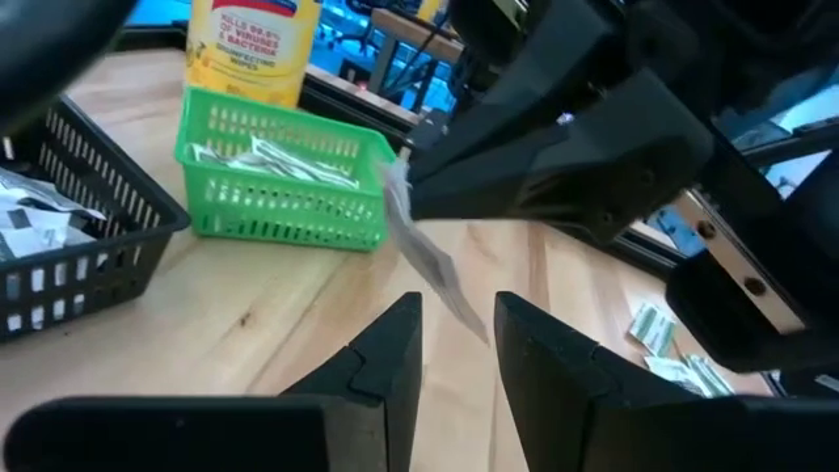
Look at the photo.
Find the distance between the green bin at (249, 205) and the camera. Use centimeters. Answer: about 26.0cm
Find the distance between the black bin at (66, 282) and the camera. Use centimeters. Answer: about 16.7cm
For the next grasp on the green bin at (249, 205), shift left or shift right? Answer: left
What's the sideways correction so the jaws line up with the black bin at (66, 282) in centimeters? Answer: 15.2cm left
